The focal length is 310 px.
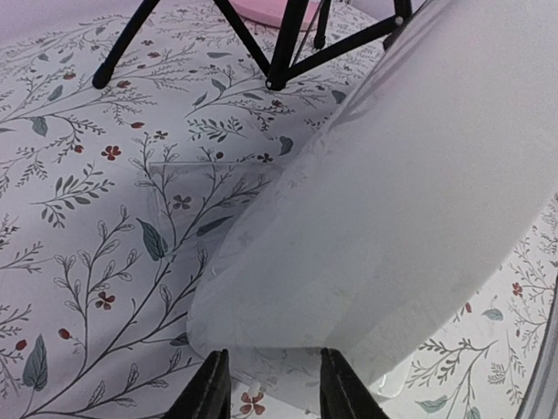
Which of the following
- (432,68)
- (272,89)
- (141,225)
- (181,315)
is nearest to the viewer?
(432,68)

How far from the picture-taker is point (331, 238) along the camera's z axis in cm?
9.0

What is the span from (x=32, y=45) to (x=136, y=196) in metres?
0.344

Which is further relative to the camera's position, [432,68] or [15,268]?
[15,268]

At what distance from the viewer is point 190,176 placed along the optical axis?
230mm

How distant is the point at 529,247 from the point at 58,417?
456 mm

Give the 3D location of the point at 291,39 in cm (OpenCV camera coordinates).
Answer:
(1.3, -16.2, 26.7)

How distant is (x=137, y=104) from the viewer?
0.266 metres

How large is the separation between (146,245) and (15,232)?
0.101 metres

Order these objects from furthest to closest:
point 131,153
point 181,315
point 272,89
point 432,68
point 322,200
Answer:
1. point 272,89
2. point 131,153
3. point 181,315
4. point 322,200
5. point 432,68

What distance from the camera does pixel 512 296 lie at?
237 mm

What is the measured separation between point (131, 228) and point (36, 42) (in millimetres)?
371

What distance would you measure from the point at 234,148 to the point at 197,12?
13.72 inches

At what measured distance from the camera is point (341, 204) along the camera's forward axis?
0.085 meters

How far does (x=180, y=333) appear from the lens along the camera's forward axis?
0.531 feet

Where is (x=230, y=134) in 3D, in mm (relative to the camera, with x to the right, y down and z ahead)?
(-43, -66, 269)

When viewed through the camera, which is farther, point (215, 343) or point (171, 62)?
point (171, 62)

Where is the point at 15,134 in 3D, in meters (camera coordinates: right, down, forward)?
(-0.243, -0.069, 0.210)

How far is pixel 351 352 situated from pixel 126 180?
0.636 feet

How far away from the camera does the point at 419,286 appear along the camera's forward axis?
82 mm

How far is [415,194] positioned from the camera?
0.074 m

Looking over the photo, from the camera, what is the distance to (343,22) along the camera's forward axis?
0.574 m

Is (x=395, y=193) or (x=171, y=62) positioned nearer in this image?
(x=395, y=193)
